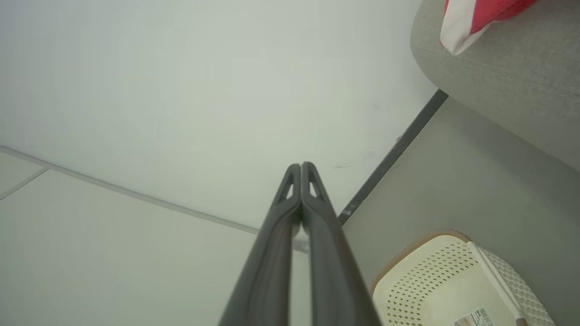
is the point at [457, 218] closer than 0.3 metres to the camera
Yes or no? No.
Tell me how far into the scene the point at [53, 40] sits, measured from the camera. 0.625 metres.
Work out how far the point at [207, 122] is from the camera's viewpoint. 0.800 metres.
Depth reading at the point at [270, 73]? 0.703 metres.
What's the distance to the point at [387, 112] from the camera position? 0.769 metres.
